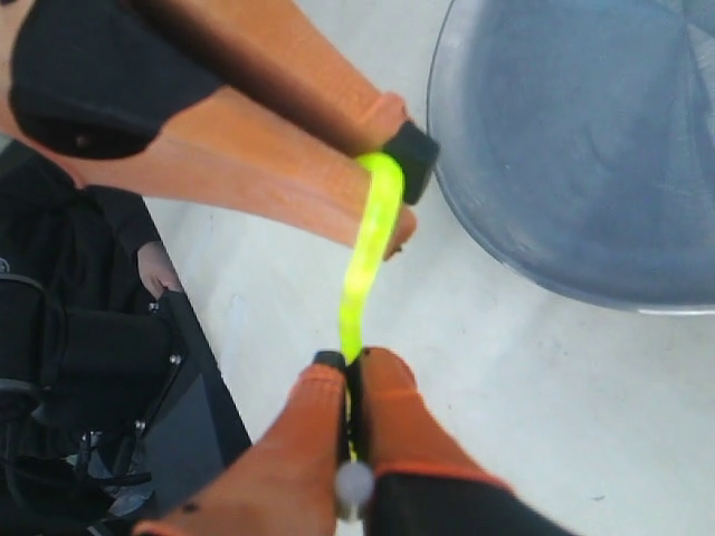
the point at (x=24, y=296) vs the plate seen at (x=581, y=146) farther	the point at (x=24, y=296)
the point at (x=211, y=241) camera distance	20.7 inches
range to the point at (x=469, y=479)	2.8 inches
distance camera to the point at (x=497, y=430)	10.2 inches
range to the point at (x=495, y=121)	12.0 inches
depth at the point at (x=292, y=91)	4.4 inches
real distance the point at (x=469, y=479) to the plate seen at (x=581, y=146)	9.0 inches
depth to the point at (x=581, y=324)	9.6 inches
